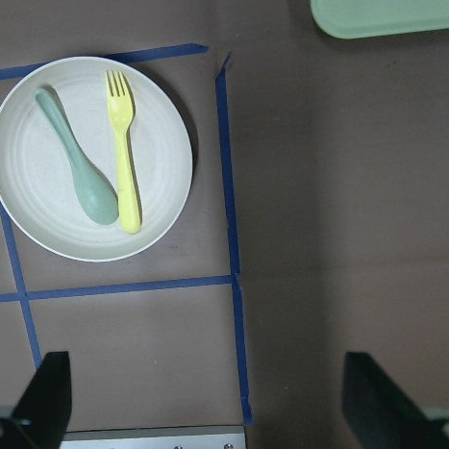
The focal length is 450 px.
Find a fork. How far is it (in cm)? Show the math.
Location: (120, 105)
Edge pixels: (117, 71), (130, 233)
Span in pixels = sqrt((130 - 117)^2 + (233 - 71)^2) = 163 px
Real span ≈ 16.1 cm
Distance from the camera = focal length * real span / span in pixels = 450 * 16.1 / 163 = 44.4 cm
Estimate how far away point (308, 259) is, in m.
0.479
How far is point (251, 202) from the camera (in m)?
0.467
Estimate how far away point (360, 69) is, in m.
0.422
